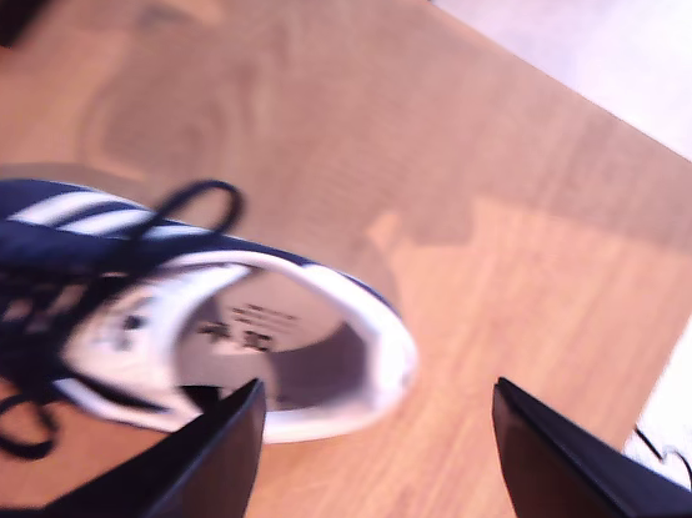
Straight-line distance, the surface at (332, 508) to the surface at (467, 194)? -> Roughly 18 centimeters in a straight line.
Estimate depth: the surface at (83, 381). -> It's roughly 22 centimeters from the lens.
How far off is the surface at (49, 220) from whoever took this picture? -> About 24 centimeters.
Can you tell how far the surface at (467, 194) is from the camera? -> About 32 centimeters from the camera.
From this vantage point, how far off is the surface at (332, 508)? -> Maybe 29 centimeters.
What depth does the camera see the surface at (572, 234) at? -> The camera is 31 centimeters from the surface at (572, 234).
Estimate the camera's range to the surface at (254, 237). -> 31 centimeters.
